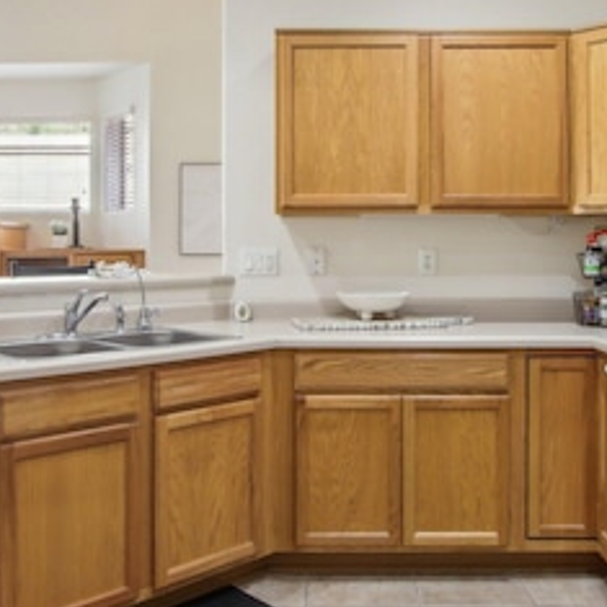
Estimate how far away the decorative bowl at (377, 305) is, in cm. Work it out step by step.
Edges: (337, 298), (407, 298)
Physical span ≈ 29.2 cm
Apparent span = 407 − 337 = 70 px
Focal length ≈ 750 px
Distance = focal length × physical span ÷ apparent span = 750 × 29.2 ÷ 70 = 312.9 cm
